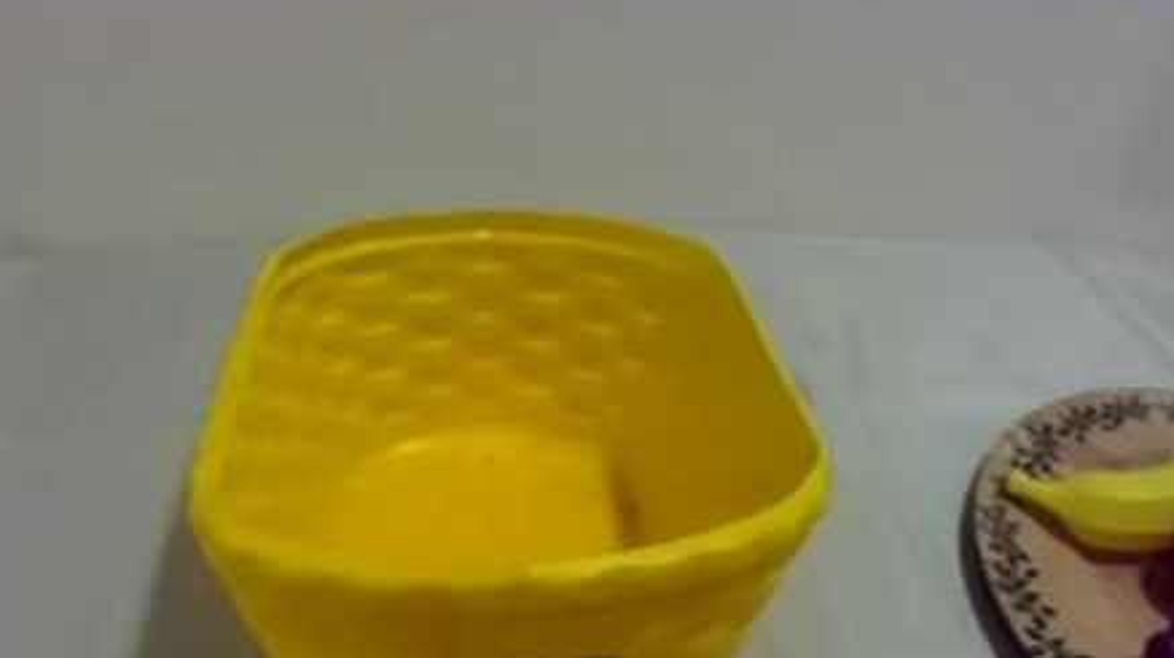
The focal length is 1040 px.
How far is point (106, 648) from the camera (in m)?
0.392
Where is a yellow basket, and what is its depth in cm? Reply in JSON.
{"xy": [441, 648], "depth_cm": 27.5}
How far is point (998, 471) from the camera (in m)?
0.476
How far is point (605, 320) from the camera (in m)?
0.471
